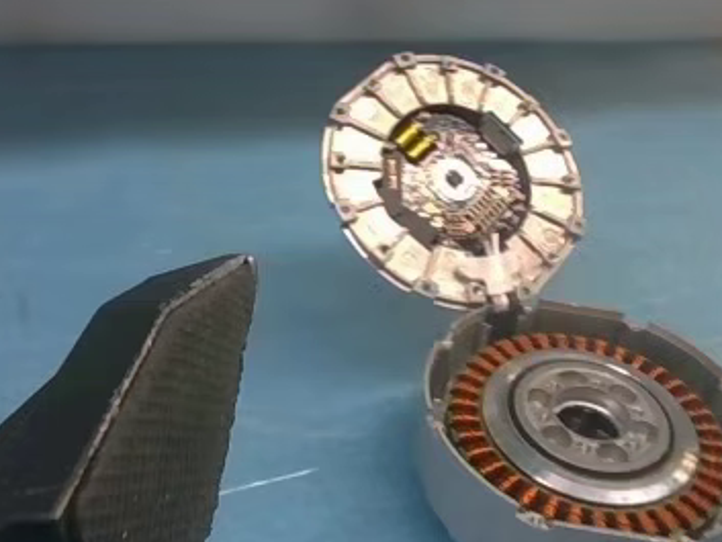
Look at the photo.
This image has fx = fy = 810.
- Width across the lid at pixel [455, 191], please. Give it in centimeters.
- 9.0 cm
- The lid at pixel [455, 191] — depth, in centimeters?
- 27.3 cm
